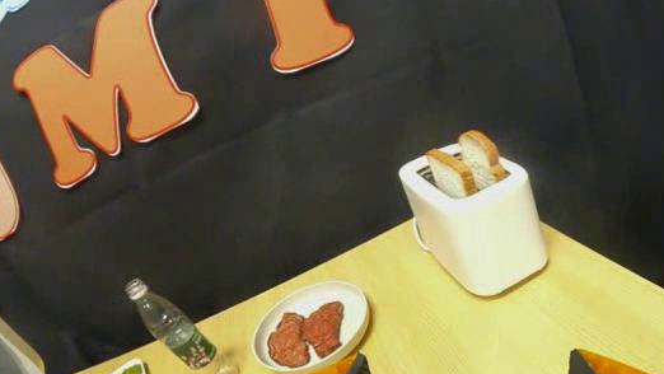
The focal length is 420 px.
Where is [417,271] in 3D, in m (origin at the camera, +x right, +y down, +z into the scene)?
(0.127, 0.148, 0.604)

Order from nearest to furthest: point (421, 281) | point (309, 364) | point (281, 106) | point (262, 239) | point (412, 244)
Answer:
point (309, 364), point (421, 281), point (412, 244), point (281, 106), point (262, 239)

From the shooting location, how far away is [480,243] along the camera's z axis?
42.9 centimetres

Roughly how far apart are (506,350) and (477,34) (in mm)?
669

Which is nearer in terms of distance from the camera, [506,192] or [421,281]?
[506,192]

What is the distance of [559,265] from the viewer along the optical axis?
17.87 inches

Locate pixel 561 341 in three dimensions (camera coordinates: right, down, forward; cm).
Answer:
(22.5, 18.9, 34.6)

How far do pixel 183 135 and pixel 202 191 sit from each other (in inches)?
4.97

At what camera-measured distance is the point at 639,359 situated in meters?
0.269

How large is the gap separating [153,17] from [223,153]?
332 mm

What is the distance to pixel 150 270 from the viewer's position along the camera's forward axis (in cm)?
81.3

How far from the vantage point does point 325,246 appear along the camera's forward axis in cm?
84.8

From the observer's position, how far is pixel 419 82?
77.0 cm

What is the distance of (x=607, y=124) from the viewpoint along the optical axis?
0.700 meters

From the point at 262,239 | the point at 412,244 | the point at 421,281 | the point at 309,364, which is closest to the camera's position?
the point at 309,364

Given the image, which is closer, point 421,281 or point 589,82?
point 421,281

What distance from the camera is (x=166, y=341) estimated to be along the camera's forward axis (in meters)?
0.514

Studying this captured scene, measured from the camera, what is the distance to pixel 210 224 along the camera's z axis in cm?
80.0

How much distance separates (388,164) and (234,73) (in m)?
0.367

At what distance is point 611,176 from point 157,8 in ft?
3.385

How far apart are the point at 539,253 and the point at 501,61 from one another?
1.679ft

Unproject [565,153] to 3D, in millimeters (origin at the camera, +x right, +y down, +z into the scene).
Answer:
(539, -91, 836)

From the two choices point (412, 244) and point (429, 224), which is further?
point (412, 244)
